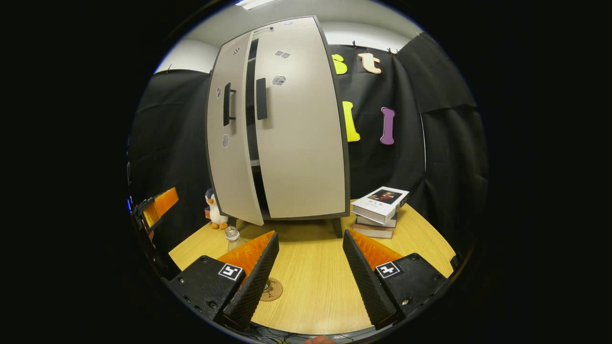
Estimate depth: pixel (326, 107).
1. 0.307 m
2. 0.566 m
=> 1
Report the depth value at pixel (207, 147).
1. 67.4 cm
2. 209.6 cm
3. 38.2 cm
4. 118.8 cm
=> 3
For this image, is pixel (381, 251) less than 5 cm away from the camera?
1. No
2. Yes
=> 1
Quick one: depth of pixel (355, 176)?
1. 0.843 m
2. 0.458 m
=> 1
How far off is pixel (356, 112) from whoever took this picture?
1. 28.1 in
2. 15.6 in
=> 1
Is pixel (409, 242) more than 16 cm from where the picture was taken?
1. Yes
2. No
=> 1
